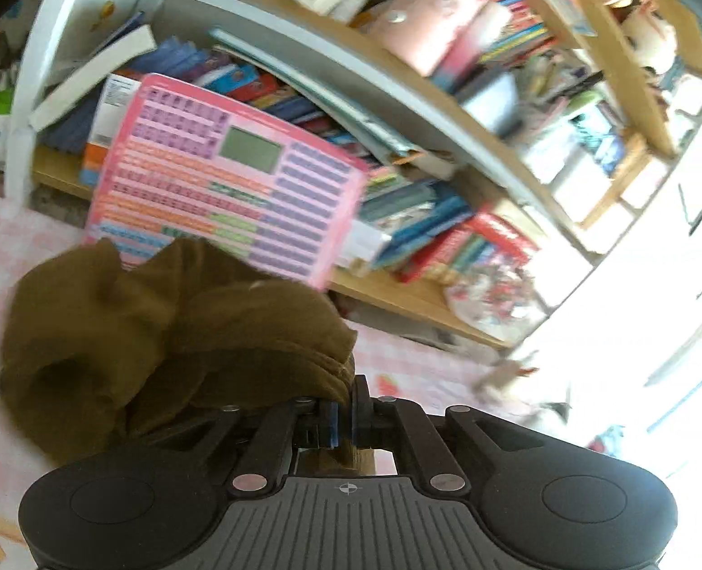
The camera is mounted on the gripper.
In the depth comparison of the spot at x=350, y=106 and the spot at x=108, y=474, the closer one is the spot at x=108, y=474.
The z-distance from the camera to the spot at x=467, y=299 is 62.3 cm.
distance from the spot at x=467, y=299 to the spot at x=614, y=172 is roughly 37.3 cm
